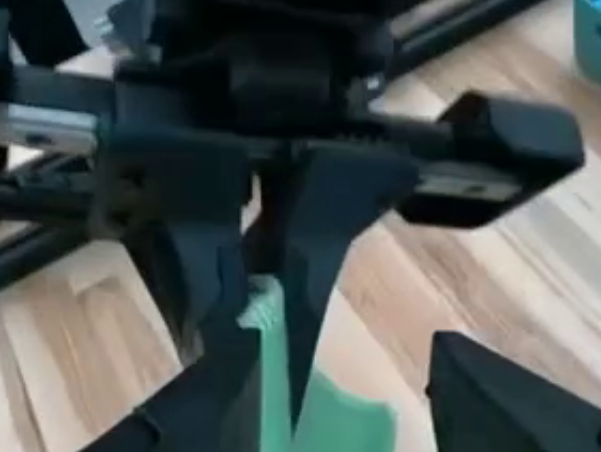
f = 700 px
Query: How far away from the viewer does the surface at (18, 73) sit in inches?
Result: 6.2 inches
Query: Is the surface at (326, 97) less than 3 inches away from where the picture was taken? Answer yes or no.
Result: no
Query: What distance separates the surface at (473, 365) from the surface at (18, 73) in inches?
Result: 4.8 inches
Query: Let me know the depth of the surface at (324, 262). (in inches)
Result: 6.4 inches
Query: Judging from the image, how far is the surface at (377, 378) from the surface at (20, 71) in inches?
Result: 9.8 inches
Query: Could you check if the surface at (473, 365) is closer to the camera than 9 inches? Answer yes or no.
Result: yes
